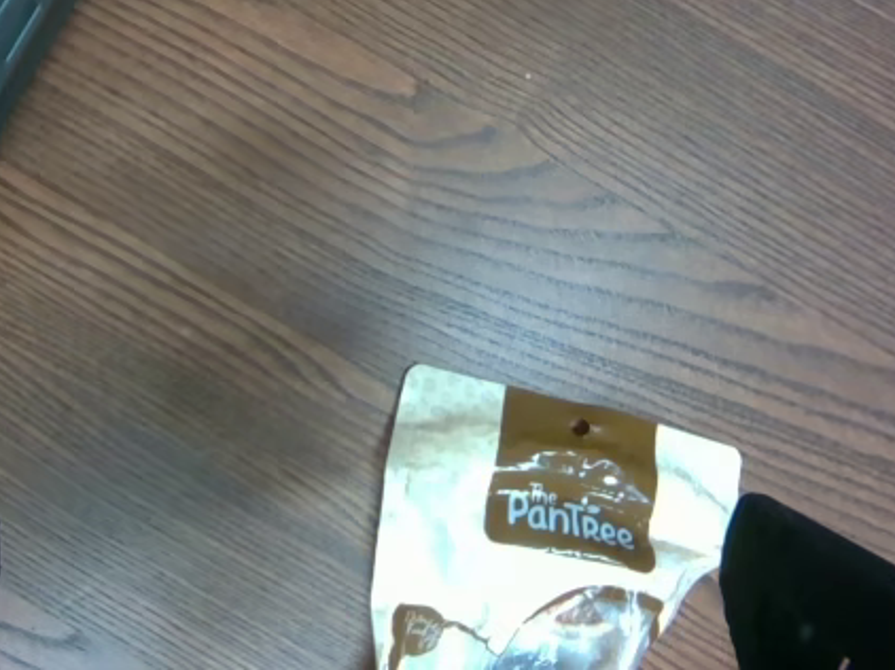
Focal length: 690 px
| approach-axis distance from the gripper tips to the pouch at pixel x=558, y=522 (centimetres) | 13.8 |
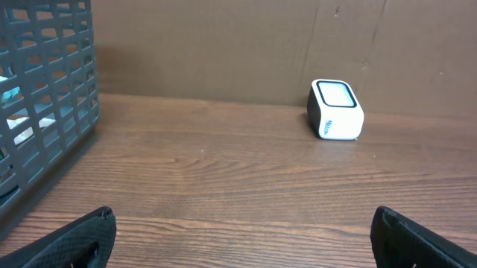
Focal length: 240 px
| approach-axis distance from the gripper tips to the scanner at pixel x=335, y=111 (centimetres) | 36.8 |
